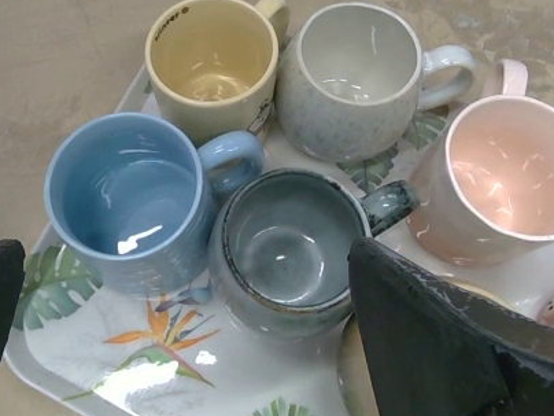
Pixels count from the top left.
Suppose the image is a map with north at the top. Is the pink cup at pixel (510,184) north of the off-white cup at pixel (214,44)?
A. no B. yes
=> A.
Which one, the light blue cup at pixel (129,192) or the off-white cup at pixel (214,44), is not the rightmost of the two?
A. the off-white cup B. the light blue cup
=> B.
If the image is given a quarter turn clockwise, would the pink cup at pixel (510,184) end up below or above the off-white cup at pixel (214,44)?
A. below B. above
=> A.
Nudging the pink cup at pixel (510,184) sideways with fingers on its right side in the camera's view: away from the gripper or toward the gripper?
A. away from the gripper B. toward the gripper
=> B.
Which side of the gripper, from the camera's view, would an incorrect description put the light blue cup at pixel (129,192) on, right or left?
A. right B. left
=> A.
